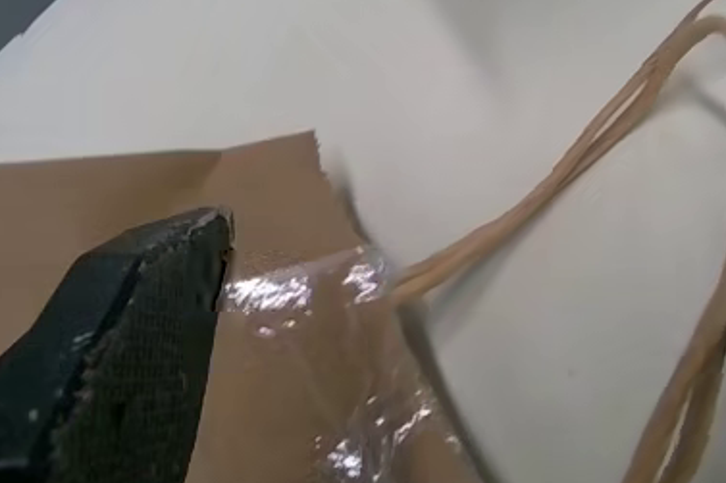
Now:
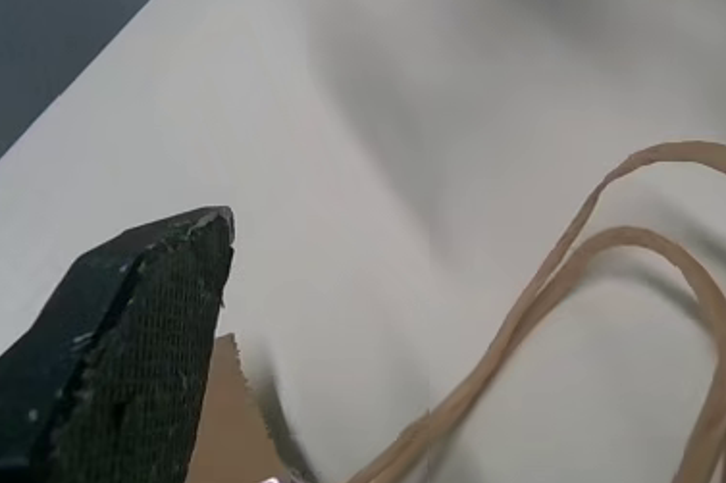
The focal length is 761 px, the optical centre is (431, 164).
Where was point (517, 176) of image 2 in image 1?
[598, 11]
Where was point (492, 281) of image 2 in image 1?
[565, 105]
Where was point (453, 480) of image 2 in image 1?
[515, 273]
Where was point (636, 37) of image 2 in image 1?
out of view
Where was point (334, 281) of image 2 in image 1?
[405, 103]
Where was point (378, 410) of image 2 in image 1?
[445, 214]
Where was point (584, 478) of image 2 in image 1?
[643, 273]
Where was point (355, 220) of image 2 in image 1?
[429, 49]
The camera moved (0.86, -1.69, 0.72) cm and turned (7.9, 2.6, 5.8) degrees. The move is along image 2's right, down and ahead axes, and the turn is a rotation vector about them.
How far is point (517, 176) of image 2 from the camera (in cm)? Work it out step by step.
Match in image 1: (598, 11)
Lens distortion: small
Corrected for the turn = (598, 11) rotated by (-7.9, -2.6, -5.8) degrees = (549, 105)
Parallax in y = 105 - 176 = -71 px
Pixels from centre = 105 - 164 = -59 px
Depth = (focal length · move down - pixels from centre · move ahead) / parallax = (761 · (-1.69) - (-59) · 0.72) / (-71) = (-1286.09 - (-42.48)) / (-71) = -1243.61 / (-71) = 17.5 cm
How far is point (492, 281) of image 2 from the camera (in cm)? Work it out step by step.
Match in image 1: (565, 105)
Lens distortion: small
Corrected for the turn = (565, 105) rotated by (-7.9, -2.6, -5.8) degrees = (528, 199)
Parallax in y = 199 - 281 = -82 px
Pixels from centre = 199 - 164 = 35 px
Depth = (focal length · move down - pixels from centre · move ahead) / parallax = (761 · (-1.69) - 35 · 0.72) / (-82) = (-1286.09 - 25.2) / (-82) = -1311.29 / (-82) = 16.0 cm
